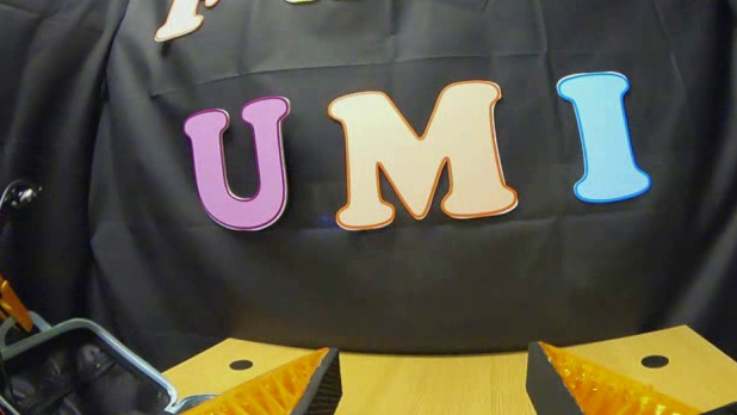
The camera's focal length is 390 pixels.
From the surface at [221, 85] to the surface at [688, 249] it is 122.0 centimeters.
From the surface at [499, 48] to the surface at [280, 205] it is 62.8 centimeters.
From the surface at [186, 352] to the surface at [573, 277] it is 104.4 centimeters.
